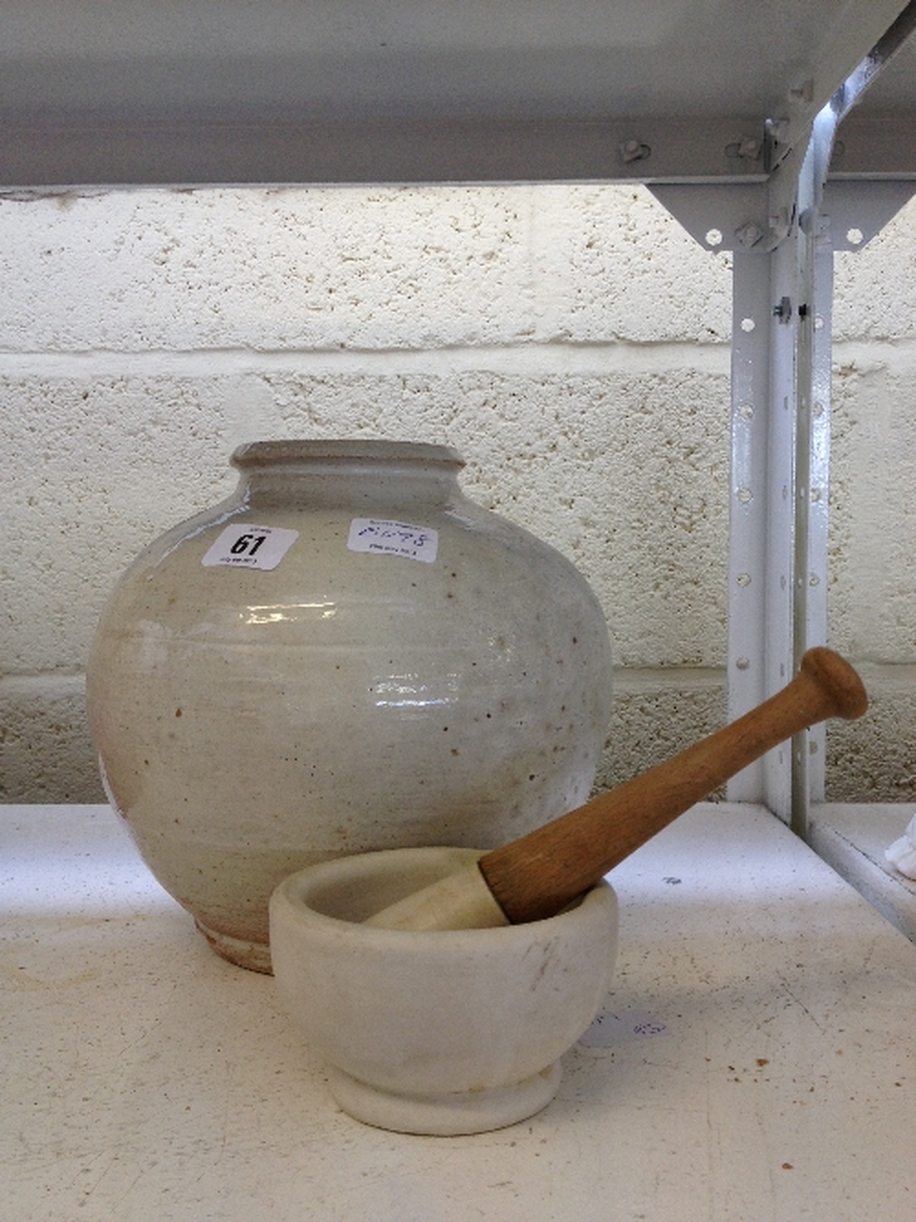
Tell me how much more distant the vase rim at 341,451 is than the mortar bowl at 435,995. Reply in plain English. 19.8 cm farther.
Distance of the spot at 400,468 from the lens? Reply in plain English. Around 97.8 cm.
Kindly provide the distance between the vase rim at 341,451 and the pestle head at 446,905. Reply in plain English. Roughly 26.1 cm.
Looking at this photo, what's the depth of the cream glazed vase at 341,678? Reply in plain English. Around 89.5 cm.
